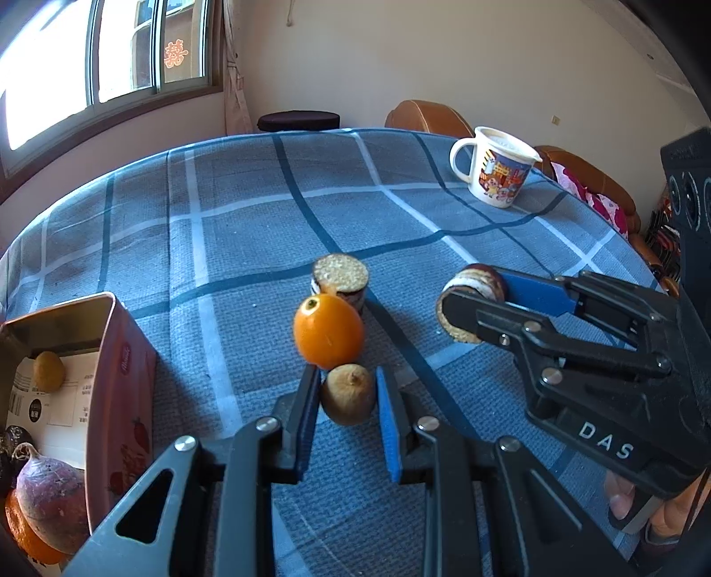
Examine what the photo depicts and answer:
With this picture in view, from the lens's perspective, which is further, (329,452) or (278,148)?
(278,148)

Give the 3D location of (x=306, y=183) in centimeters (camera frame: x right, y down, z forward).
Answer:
(-4.4, -12.8, 26.8)

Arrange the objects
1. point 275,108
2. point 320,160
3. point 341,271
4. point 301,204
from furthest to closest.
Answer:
point 275,108 → point 320,160 → point 301,204 → point 341,271

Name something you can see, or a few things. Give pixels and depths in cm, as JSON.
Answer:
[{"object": "tablecloth", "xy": [249, 249], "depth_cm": 20.2}]

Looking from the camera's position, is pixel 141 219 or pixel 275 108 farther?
pixel 275 108

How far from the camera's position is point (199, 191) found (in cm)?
22.9

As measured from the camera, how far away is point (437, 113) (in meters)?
1.031

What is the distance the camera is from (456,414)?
12.8 centimetres

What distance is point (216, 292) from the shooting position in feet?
0.541

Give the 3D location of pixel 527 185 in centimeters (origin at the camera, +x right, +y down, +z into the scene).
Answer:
(29.1, -19.2, 33.9)

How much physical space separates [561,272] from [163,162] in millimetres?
459

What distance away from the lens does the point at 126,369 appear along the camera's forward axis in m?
0.094

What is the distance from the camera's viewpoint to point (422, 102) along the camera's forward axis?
1080mm

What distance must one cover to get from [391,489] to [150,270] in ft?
0.743

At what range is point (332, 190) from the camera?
0.273m

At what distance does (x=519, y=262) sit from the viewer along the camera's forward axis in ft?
0.752

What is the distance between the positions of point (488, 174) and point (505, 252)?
0.444ft

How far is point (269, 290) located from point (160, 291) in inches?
3.41
